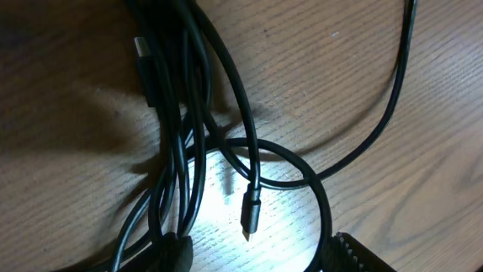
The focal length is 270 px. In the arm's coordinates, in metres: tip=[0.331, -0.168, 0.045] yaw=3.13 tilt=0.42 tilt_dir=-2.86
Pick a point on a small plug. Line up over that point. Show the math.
Small plug: at (251, 198)
Spot straight below the gripper: (214, 183)
Error right in the image ≈ 0.012 m
Error up in the image ≈ 0.000 m
Image right, in the arm's axes = (cos(yaw), sin(yaw)) = (cos(3.13), sin(3.13)) = (-1.000, 0.012)
Image up, in the arm's axes = (-sin(yaw), cos(yaw)) = (-0.012, -1.000)
Move = error right × image right + error up × image up = 0.012 × (-1.000, 0.012) + 0.000 × (-0.012, -1.000) = (-0.012, 0.000) m
Goal = tip + move = (0.331, -0.168) + (-0.012, 0.000) = (0.319, -0.168) m
Distance to move = √((-0.012)² + 0.000²) = 0.012 m
Lined up to begin with (within 0.02 m)? 0.012 < 0.02, so yes
